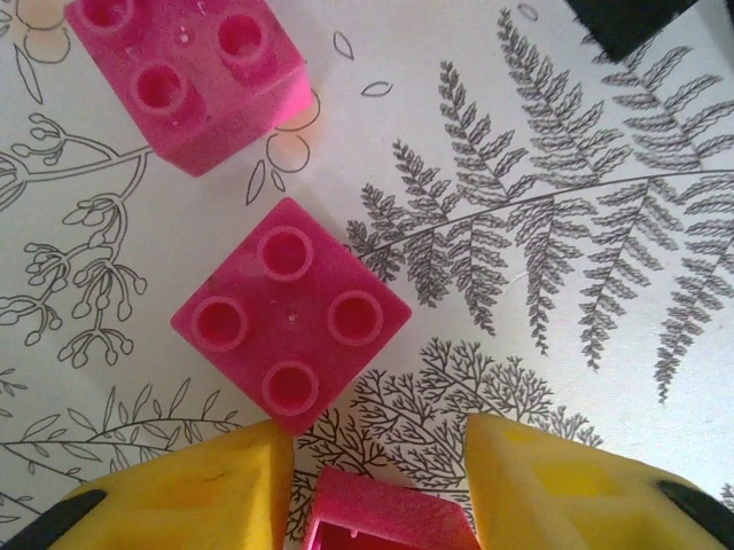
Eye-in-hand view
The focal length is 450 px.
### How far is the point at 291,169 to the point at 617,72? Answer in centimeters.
7.8 cm

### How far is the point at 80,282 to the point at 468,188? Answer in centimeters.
8.8 cm

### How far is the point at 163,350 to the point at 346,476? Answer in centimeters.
4.9 cm

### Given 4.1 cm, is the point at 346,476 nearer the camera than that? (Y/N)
N

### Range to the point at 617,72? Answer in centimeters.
10.2 cm

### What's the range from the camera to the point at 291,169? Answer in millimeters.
99 mm

